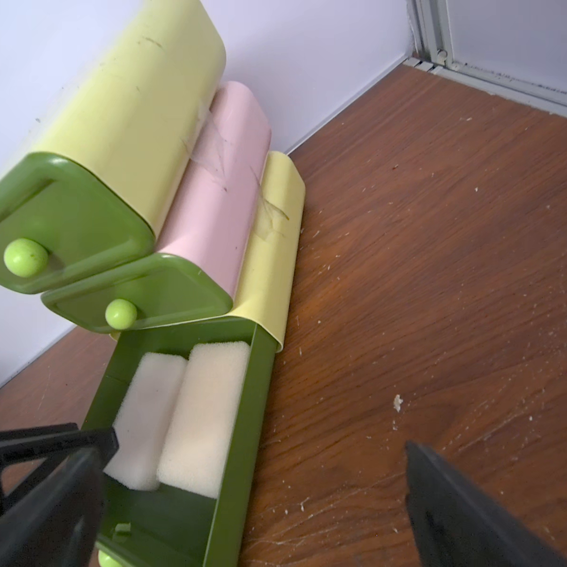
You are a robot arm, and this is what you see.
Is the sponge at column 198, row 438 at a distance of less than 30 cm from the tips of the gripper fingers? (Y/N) Y
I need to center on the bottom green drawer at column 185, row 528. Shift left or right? left
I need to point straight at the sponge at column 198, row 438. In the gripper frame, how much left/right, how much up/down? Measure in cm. left 3.7, down 14.3
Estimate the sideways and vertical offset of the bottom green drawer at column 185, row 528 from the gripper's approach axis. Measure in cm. left 4.6, down 19.6
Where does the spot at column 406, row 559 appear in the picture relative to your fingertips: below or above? below
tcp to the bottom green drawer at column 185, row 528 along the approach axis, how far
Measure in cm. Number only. 8.6
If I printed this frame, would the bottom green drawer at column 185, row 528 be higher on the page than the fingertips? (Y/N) N
